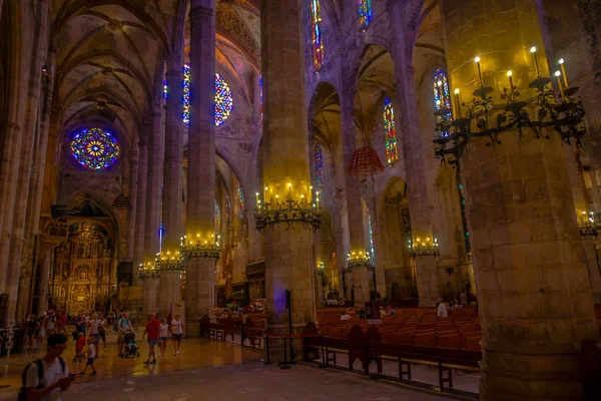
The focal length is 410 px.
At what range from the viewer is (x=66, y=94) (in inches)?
1287

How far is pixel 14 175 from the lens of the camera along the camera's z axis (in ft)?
44.7

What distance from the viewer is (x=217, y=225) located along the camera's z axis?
48531 mm

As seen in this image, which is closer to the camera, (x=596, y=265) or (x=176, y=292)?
(x=596, y=265)

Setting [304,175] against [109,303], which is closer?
[304,175]

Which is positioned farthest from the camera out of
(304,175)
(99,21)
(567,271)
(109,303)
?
(109,303)

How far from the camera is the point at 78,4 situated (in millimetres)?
23922

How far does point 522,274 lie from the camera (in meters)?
4.92

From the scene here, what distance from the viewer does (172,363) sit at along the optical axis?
1039 centimetres

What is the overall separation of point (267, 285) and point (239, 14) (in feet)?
95.8

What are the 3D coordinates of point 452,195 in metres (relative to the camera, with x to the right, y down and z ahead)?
(10.83, -0.32, 29.38)

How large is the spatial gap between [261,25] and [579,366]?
37.5 feet

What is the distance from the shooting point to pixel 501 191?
520 cm

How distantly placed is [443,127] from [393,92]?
2732cm

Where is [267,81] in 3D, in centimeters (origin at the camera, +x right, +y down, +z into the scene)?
(-93, -337, 1170)

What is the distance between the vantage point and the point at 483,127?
17.5 feet

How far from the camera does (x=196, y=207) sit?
59.3 feet

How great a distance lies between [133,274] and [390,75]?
2560cm

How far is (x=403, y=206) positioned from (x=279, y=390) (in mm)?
28581

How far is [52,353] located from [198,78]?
1758 cm

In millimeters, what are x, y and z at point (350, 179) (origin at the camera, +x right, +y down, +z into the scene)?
(3170, -1313, 26312)

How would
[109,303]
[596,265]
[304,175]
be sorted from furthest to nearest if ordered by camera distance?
[109,303] → [596,265] → [304,175]

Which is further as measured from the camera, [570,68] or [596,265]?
[570,68]
